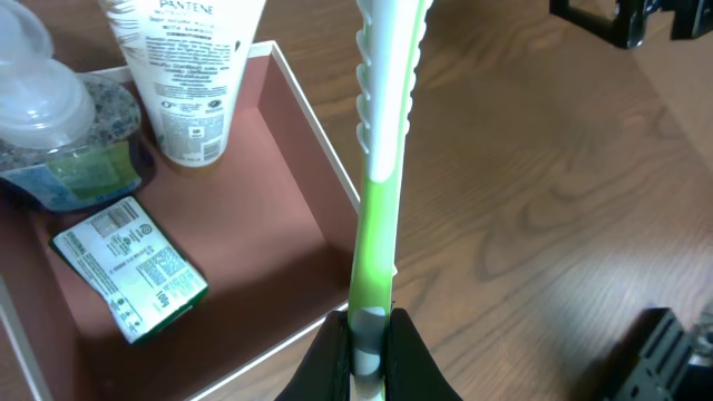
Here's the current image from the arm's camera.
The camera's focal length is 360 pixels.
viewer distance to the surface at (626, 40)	257 mm
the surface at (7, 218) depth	205 mm
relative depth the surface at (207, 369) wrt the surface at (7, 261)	81 mm
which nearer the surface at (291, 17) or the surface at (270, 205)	The surface at (270, 205)
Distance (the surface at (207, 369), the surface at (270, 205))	135 mm
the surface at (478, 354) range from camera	354 mm
